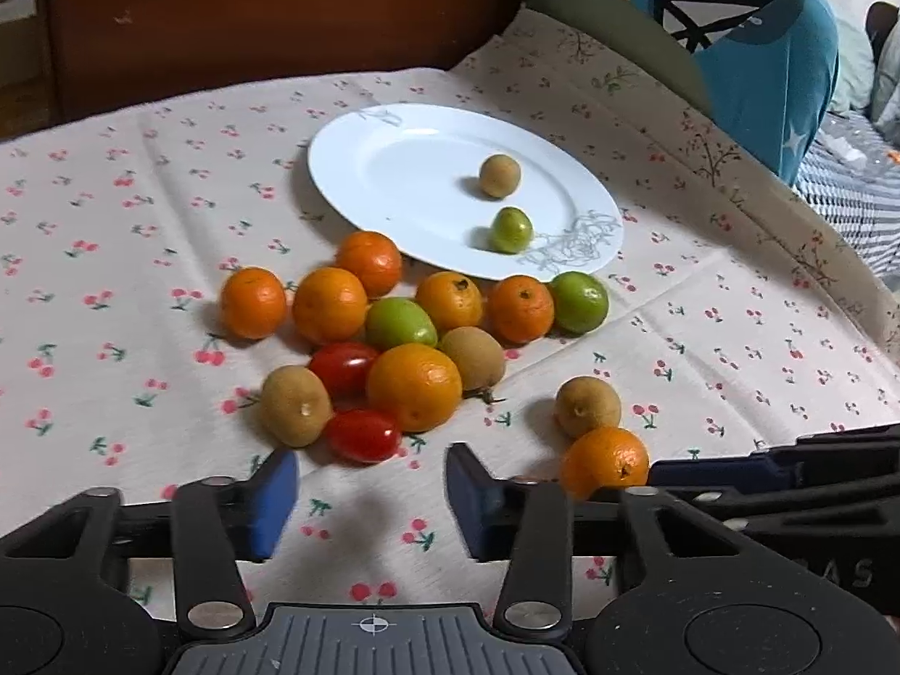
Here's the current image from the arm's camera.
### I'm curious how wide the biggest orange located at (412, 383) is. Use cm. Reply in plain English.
Width-wise, the biggest orange located at (412, 383) comes in at 3.5 centimeters.

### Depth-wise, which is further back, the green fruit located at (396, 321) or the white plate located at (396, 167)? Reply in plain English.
Between the green fruit located at (396, 321) and the white plate located at (396, 167), the more distant from the lens is the white plate.

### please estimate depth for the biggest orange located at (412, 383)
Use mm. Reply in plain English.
The biggest orange located at (412, 383) lies at roughly 192 millimeters from the camera.

